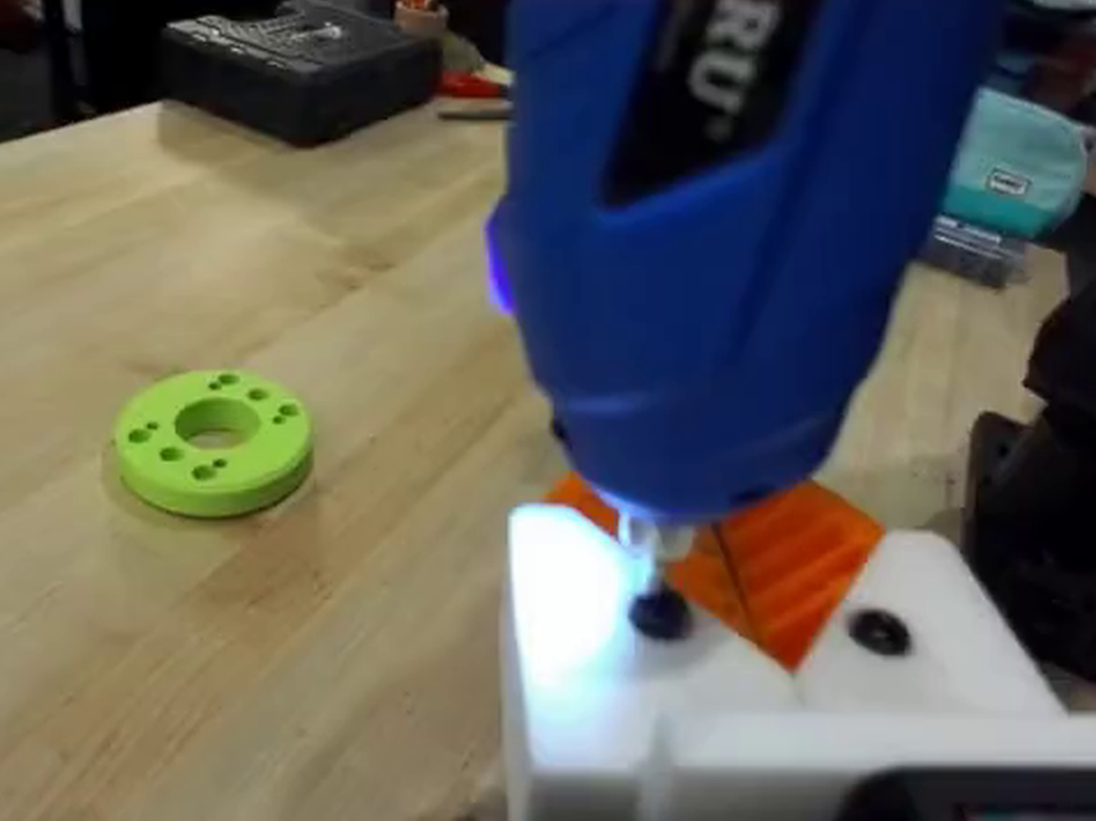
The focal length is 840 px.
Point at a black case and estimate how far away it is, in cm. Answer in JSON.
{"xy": [308, 72], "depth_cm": 68.7}
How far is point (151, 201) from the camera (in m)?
0.598
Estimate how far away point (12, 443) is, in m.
0.388
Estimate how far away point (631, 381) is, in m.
0.111
